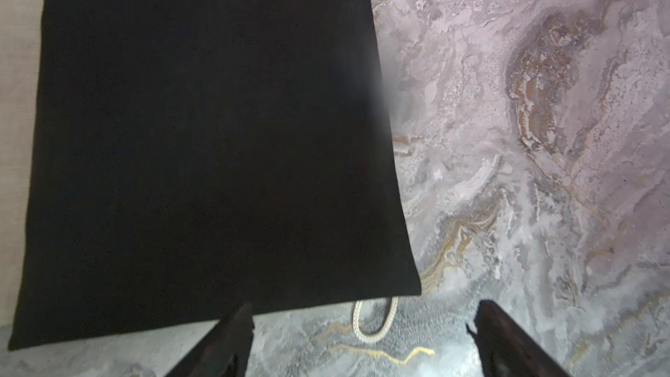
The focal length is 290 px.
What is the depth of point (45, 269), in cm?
15.0
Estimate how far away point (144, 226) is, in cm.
15.7
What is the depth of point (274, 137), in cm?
16.5
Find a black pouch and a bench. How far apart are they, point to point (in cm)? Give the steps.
Black pouch: at (207, 114), depth ≈ 16.8 cm
Bench: at (580, 167), depth ≈ 20.2 cm
Gap across the image ≈ 24.6 cm
Depth gap = 20.2 - 16.8 = 3.4 cm
Distance = √(gap across the image² + depth gap²) = √(24.6² + 3.4²) = 24.8 cm
